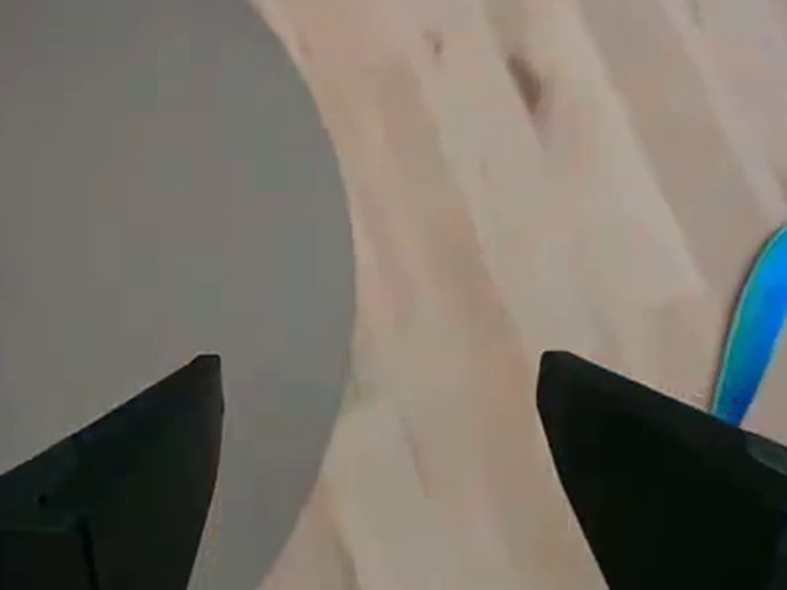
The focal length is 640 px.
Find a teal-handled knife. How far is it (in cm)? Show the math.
Location: (770, 293)
Edges: (737, 309), (783, 327)
Apparent size = √((783 − 737)² + (327 − 309)²) = 49 px
Physical size ≈ 2.1 cm
Distance = focal length × physical size ÷ apparent size = 640 × 2.1 ÷ 49 = 27.4 cm
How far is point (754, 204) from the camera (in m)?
0.285
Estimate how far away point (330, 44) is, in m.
0.284
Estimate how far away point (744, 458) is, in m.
0.068
